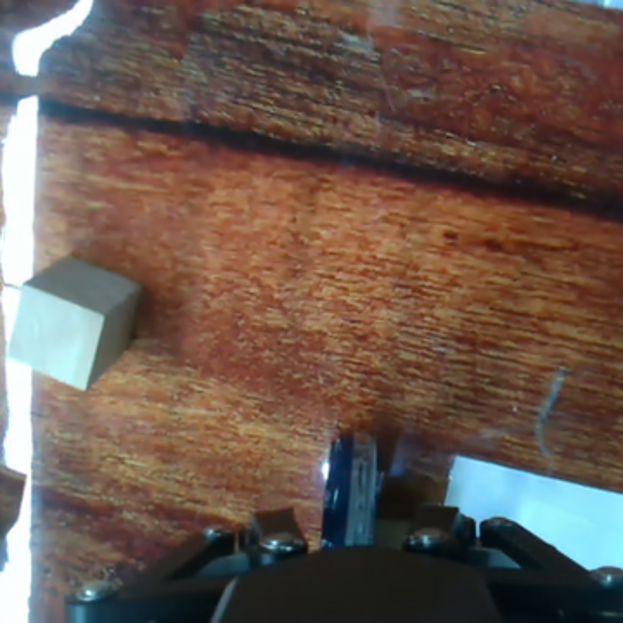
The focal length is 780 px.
> What depth does the camera see the little tan wooden cube at (77, 308) at in cm?
around 25.8 cm
> open gripper how much for the little tan wooden cube at (77, 308) in cm?
around 4.0 cm
